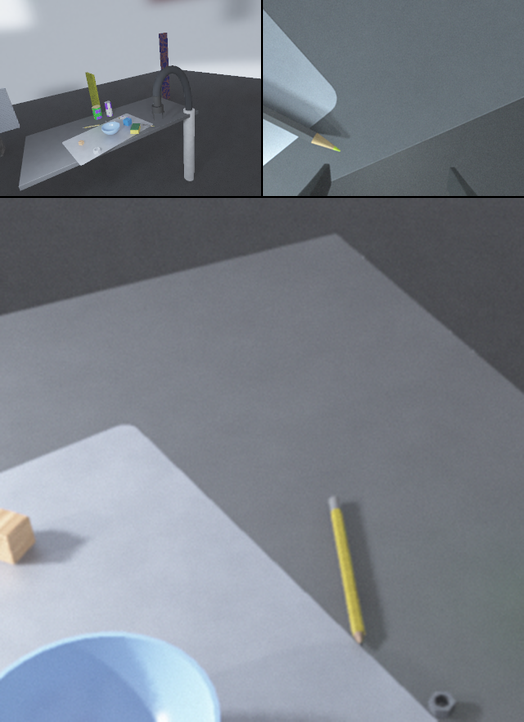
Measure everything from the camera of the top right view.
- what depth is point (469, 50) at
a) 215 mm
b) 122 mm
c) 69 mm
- b)
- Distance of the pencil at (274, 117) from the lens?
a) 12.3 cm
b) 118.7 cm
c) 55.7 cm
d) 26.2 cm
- a)
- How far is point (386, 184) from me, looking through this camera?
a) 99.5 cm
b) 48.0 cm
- a)
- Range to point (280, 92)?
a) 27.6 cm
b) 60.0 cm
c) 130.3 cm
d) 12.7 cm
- d)
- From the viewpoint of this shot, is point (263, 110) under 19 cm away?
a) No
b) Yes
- b)
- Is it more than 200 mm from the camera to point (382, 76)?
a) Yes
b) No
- b)
